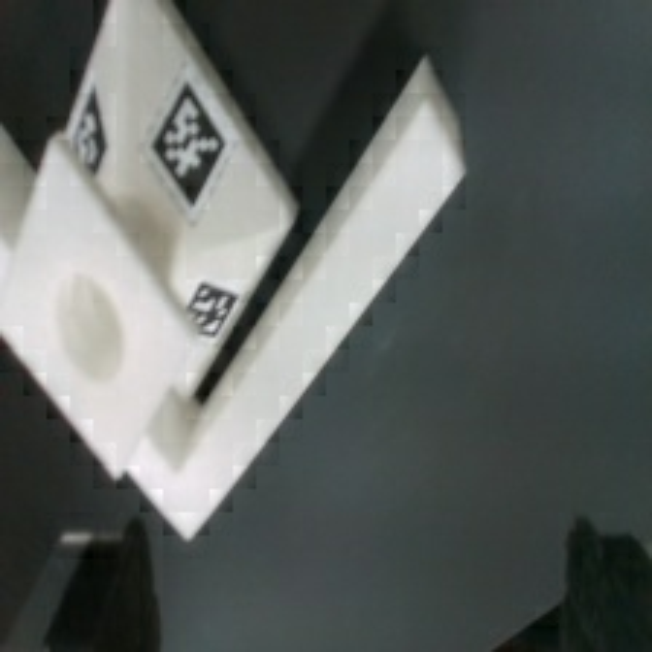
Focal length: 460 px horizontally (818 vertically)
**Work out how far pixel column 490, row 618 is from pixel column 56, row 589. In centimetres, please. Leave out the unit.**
24.4

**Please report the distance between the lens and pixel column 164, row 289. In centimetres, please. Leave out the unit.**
15.3

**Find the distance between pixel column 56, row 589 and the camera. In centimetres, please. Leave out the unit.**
7.0

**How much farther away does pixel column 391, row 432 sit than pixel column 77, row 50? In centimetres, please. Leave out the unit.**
3.5

